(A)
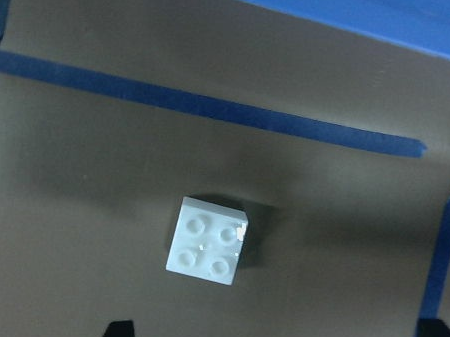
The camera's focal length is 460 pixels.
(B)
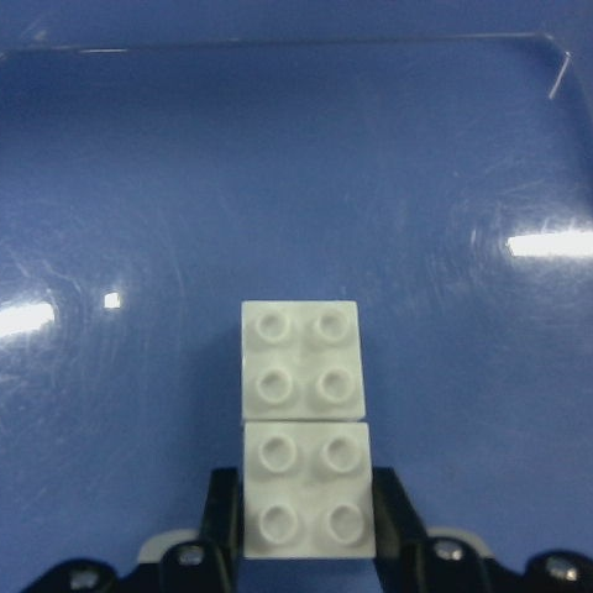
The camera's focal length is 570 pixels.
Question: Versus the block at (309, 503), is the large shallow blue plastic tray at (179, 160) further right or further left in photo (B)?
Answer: Left

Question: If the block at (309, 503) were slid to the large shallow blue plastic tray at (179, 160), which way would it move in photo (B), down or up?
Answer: Up

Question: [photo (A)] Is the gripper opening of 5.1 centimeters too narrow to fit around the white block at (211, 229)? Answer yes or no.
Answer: No

